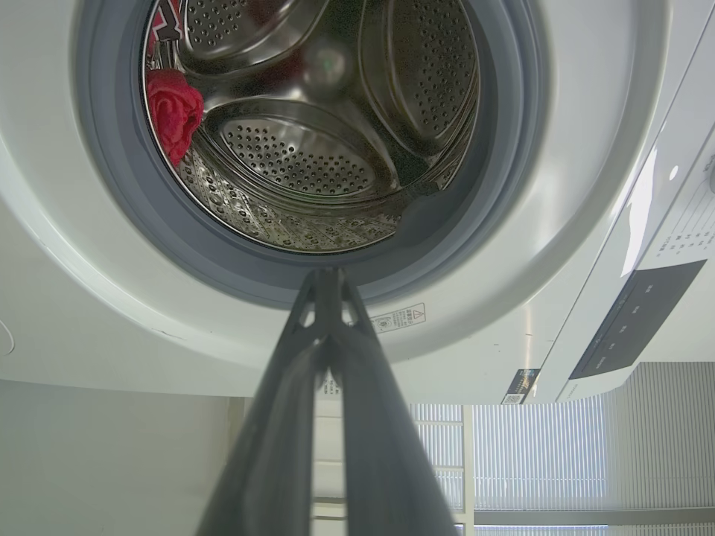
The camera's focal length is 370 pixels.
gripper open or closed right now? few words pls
Closed, fingertips together
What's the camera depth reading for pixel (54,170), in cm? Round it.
approximately 28 cm
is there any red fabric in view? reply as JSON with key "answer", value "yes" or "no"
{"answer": "yes"}
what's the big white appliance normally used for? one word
Laundry
